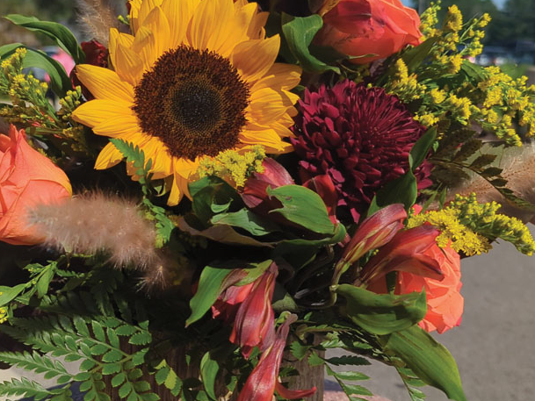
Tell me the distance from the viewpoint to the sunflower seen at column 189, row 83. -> The depth is 70.9 centimetres.
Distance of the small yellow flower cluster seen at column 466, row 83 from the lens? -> The camera is 75.4 centimetres from the small yellow flower cluster seen at column 466, row 83.
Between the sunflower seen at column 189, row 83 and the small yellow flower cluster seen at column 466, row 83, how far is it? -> Roughly 17.9 centimetres in a straight line.
